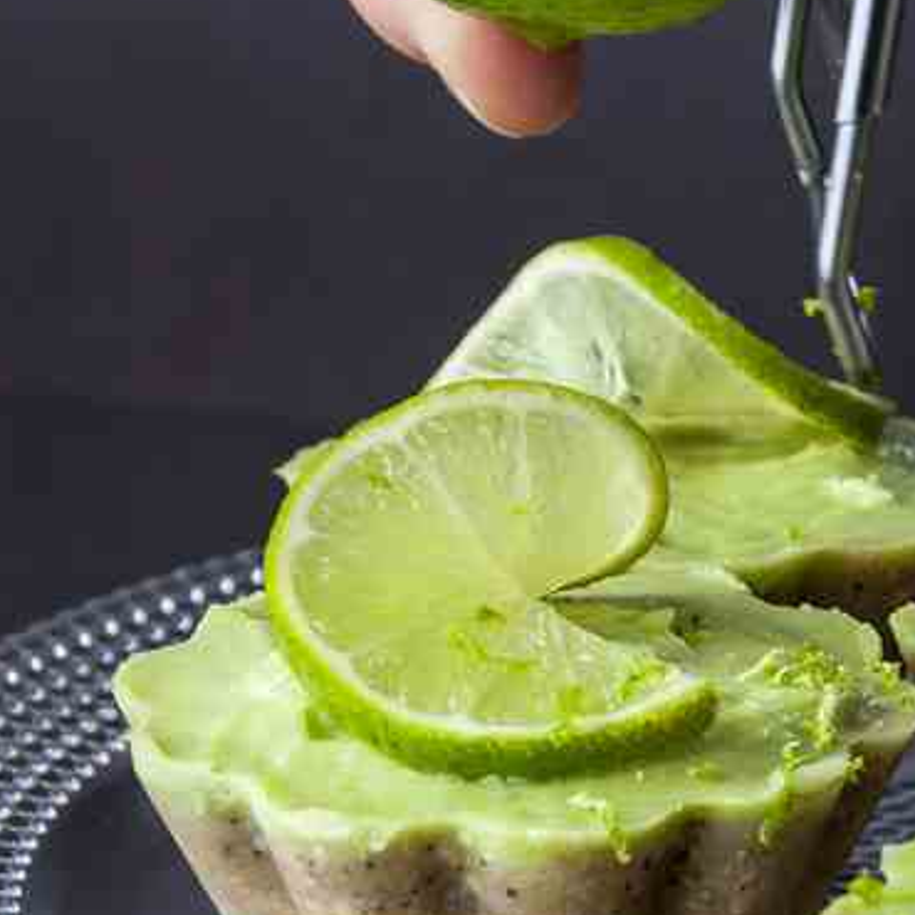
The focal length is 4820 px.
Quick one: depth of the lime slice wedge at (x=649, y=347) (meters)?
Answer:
Approx. 0.561 meters
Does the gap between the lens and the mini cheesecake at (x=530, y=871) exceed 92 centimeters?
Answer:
No
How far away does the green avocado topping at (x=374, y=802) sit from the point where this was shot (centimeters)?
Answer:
Approx. 46.5 centimeters
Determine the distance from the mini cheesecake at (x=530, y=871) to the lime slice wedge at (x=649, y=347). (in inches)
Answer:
Approx. 4.6 inches
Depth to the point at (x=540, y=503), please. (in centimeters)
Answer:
Approx. 49.2 centimeters
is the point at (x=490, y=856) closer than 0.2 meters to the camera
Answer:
No
